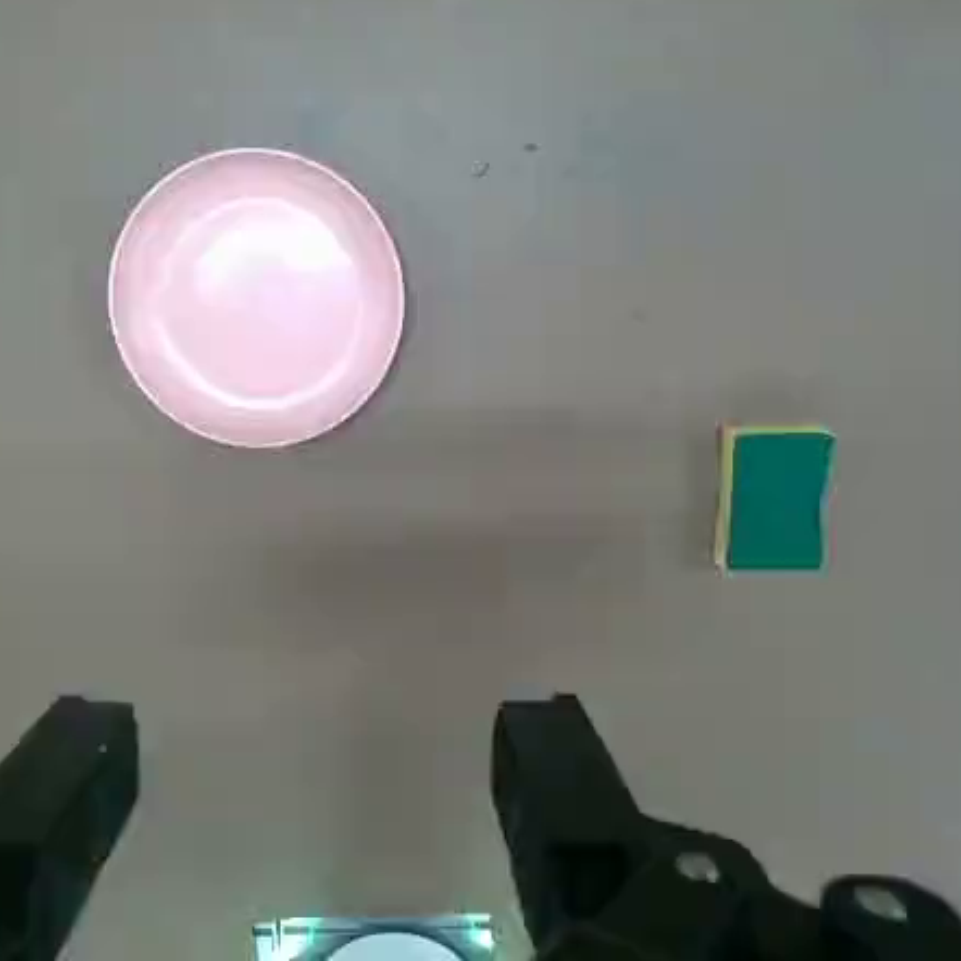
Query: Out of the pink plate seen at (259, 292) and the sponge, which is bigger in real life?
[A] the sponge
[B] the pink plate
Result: B
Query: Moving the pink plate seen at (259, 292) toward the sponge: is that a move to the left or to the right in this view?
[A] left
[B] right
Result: B
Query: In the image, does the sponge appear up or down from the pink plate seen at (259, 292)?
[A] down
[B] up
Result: A
